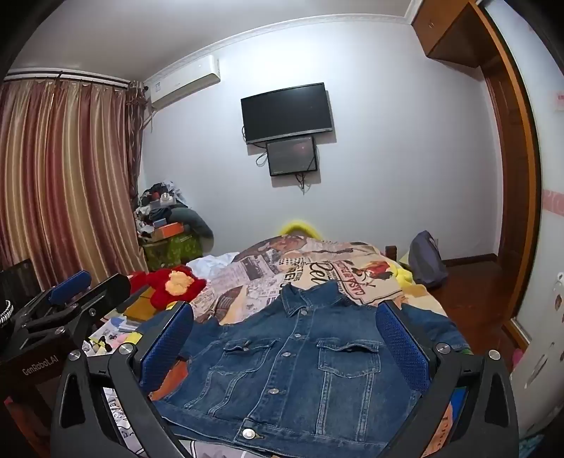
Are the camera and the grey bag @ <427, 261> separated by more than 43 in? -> Yep.
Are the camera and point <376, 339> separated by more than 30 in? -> Nope.
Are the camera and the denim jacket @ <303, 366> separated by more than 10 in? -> Yep.
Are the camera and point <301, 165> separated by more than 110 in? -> Nope.
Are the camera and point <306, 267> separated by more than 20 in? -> Yep.
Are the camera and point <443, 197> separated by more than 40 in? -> Yep.
